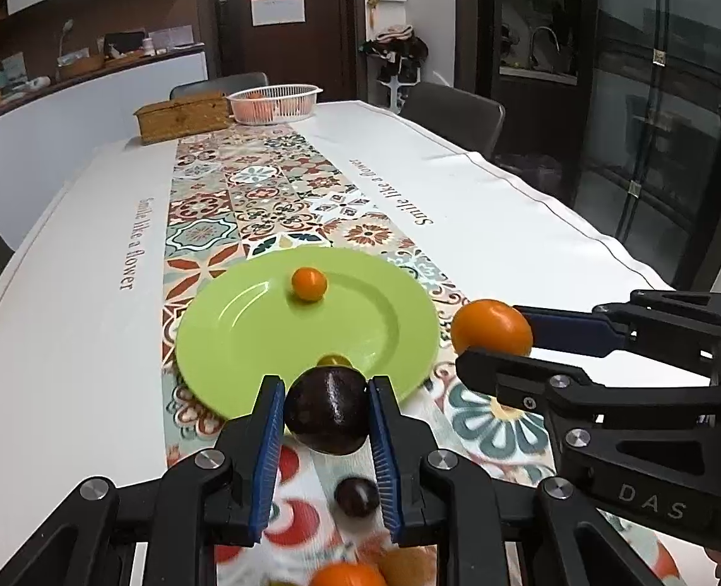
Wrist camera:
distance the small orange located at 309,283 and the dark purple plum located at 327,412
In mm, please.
approx. 242 mm
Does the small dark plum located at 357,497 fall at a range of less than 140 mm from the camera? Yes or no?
no
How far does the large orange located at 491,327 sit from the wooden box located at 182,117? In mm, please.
approx. 1018 mm
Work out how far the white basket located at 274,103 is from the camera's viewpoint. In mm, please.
approx. 891 mm
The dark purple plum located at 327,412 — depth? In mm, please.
approx. 110 mm
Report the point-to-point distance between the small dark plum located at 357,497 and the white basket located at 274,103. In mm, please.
approx. 940 mm
